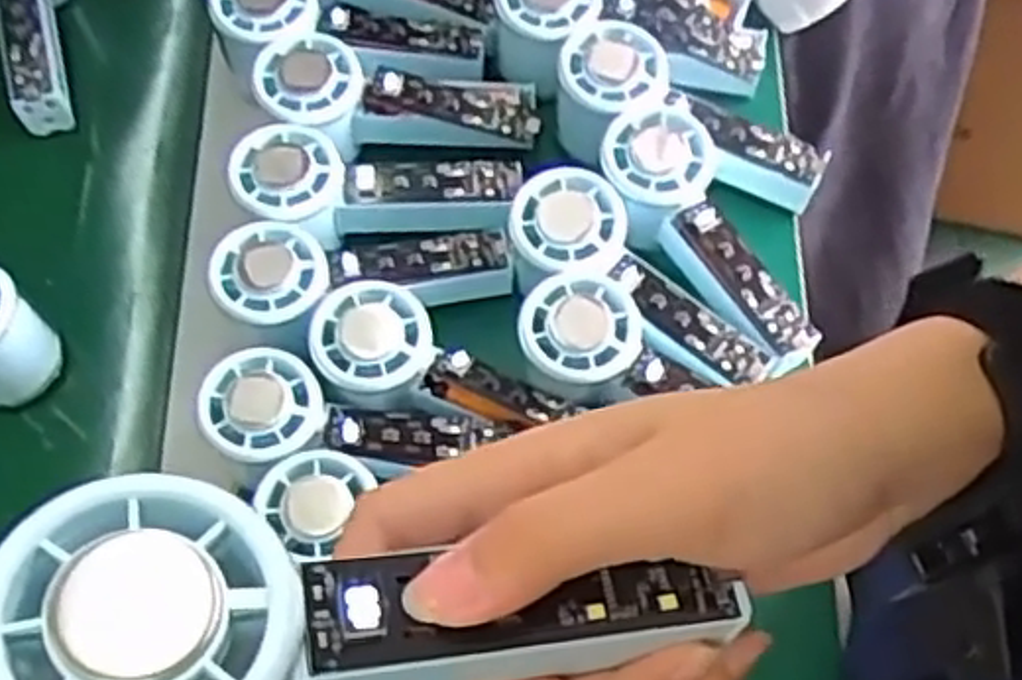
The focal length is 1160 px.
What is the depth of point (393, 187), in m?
0.595
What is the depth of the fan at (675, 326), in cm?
59.4
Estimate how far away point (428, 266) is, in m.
0.579
